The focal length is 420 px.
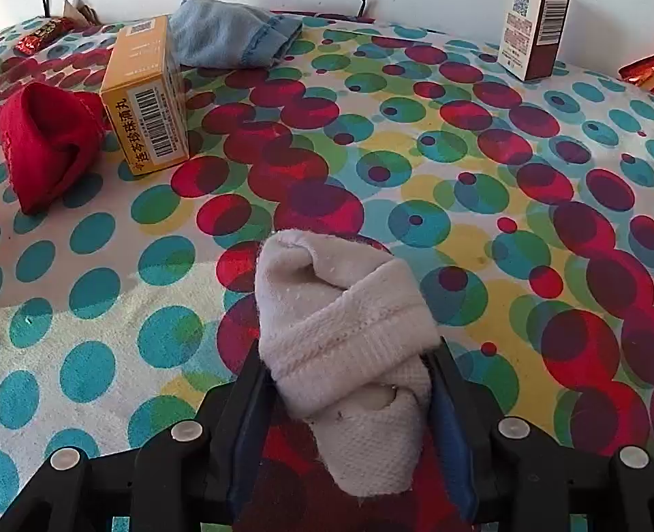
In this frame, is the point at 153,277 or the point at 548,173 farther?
the point at 548,173

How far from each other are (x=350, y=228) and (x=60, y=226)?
139 mm

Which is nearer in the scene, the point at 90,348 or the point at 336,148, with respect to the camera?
the point at 90,348

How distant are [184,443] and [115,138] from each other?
197 millimetres

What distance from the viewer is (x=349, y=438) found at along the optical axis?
9.2 centimetres

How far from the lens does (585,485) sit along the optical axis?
0.202 feet

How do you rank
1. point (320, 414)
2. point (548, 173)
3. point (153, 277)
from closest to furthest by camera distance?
point (320, 414) → point (153, 277) → point (548, 173)

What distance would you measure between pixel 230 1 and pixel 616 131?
31.4cm

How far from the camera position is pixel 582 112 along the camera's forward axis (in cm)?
20.6

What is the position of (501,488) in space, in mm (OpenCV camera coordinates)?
(32, 42, 65)

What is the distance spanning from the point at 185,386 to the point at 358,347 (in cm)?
6.6

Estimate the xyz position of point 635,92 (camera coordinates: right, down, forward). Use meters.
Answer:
(0.223, -0.123, 0.224)

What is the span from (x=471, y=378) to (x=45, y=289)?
0.17 m

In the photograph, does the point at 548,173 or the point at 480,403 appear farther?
the point at 548,173

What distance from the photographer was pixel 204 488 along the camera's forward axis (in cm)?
6.9

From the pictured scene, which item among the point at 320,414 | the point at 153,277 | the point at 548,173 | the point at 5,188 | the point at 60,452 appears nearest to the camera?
the point at 60,452

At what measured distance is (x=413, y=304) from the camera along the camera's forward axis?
10.0 centimetres

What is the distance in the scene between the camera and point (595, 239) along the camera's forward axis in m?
0.15

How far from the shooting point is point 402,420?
0.09 meters

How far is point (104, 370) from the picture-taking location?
13.1 cm

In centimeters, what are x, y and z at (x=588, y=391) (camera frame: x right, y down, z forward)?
(8.6, 4.3, 11.5)

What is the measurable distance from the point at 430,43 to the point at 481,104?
81 mm

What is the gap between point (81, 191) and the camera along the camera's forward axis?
187 millimetres
